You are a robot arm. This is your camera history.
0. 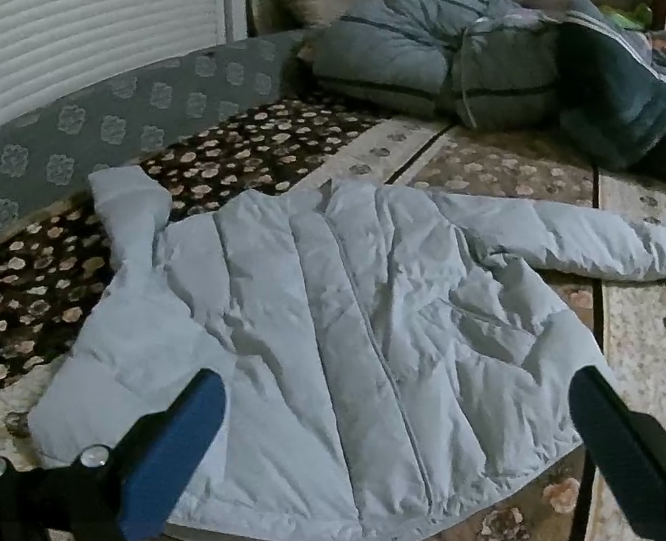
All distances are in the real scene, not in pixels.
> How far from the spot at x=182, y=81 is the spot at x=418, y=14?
around 783 mm
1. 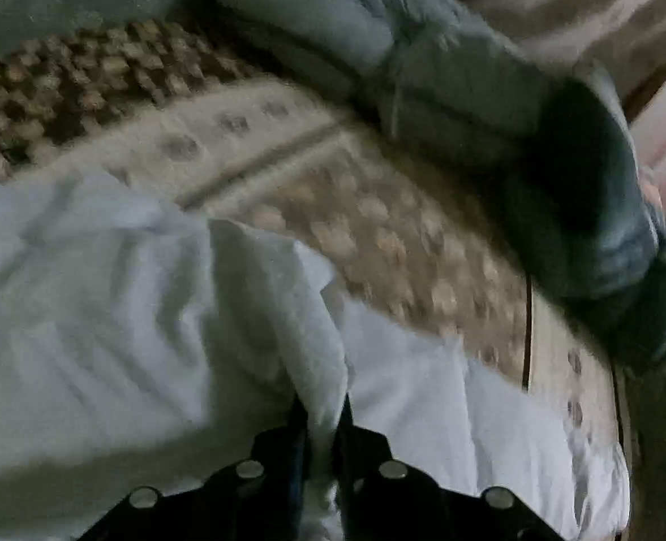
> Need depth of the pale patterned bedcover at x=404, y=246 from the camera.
around 424 mm
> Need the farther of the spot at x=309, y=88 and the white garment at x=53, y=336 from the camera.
the spot at x=309, y=88
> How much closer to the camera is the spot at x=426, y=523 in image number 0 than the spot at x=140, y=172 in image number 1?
43 mm
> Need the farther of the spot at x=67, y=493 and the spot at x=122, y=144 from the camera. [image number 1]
the spot at x=122, y=144
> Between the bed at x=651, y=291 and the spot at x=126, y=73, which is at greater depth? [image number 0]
the spot at x=126, y=73
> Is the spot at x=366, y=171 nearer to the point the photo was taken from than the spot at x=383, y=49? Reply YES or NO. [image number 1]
YES
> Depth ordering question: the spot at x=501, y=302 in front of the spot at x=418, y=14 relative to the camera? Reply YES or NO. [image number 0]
YES
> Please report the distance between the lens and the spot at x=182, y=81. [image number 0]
around 1091 mm
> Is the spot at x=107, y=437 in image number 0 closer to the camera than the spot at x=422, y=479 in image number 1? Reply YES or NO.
NO
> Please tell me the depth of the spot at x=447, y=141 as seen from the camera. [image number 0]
around 1018 mm
